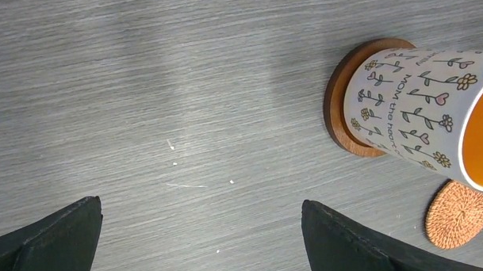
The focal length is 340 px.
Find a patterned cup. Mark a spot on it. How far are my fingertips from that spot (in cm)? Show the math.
Where the fingertips would meet: pixel (200, 204), depth ≈ 14.9 cm
Patterned cup: pixel (442, 107), depth ≈ 20.9 cm
Ahead = object depth - fingertip depth = 20.9 - 14.9 = 6.0 cm
Right of the fingertips ≈ 14.8 cm
Down from the fingertips ≈ -5.2 cm
Distance = √(ahead² + right² + down²) = √(6.0² + 14.8² + (-5.2)²) = 16.8 cm
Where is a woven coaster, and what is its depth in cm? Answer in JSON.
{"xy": [461, 208], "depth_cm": 39.5}
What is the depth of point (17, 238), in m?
0.094
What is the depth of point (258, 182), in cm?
32.3
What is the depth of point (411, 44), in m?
0.301
